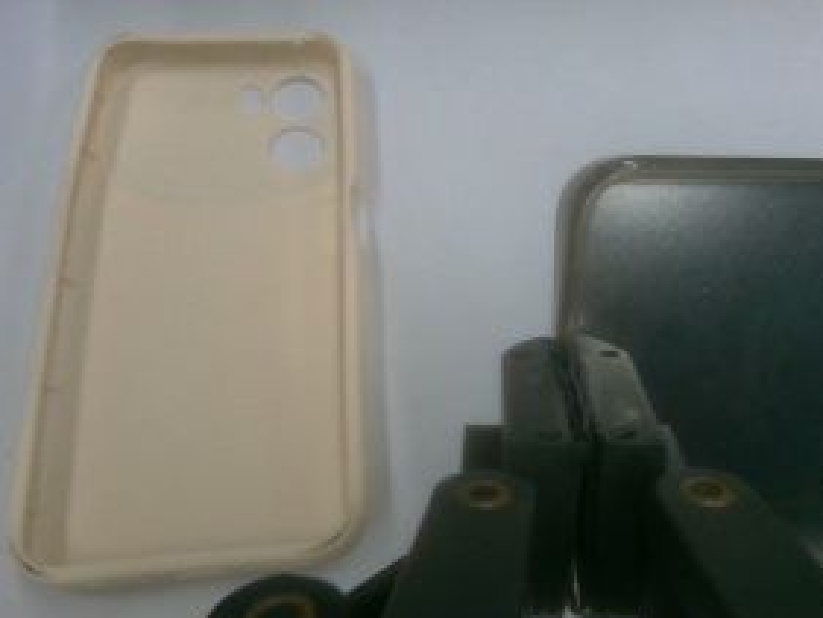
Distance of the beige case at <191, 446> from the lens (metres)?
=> Approximately 0.167 m
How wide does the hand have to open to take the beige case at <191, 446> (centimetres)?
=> Approximately 8.4 cm
